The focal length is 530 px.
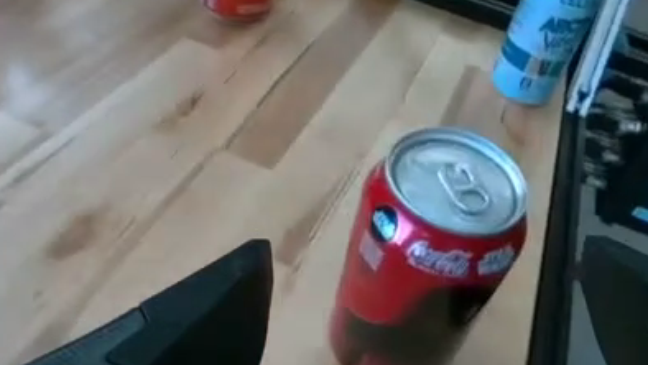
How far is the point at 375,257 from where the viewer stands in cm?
19.8

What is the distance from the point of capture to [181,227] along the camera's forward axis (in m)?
0.316

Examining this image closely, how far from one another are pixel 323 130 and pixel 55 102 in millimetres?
182

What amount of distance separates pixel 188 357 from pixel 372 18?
49.0 cm

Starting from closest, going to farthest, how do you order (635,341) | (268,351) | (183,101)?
1. (635,341)
2. (268,351)
3. (183,101)

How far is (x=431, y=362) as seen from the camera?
231mm

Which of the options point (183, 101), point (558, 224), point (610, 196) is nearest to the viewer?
point (558, 224)

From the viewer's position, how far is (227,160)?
1.181 ft

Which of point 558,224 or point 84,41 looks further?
point 84,41

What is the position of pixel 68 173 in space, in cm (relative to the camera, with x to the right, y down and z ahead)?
(-15.2, -0.6, 33.5)

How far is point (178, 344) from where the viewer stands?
0.229ft

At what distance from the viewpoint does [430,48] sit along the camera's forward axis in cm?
49.6

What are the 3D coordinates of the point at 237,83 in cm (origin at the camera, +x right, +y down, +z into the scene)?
(-6.5, -7.7, 41.9)

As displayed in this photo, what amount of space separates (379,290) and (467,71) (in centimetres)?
32.7

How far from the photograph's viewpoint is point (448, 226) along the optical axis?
0.576 feet

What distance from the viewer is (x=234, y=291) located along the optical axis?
0.283ft

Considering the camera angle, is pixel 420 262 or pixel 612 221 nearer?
pixel 420 262

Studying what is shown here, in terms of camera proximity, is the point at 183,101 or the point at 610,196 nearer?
the point at 183,101

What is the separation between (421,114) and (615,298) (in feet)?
1.133

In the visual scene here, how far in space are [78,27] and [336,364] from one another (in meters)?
0.342

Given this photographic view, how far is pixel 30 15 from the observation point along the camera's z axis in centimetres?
44.3

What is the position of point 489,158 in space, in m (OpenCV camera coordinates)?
(0.065, -0.009, 0.204)

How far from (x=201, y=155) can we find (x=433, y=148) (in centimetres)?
19.7
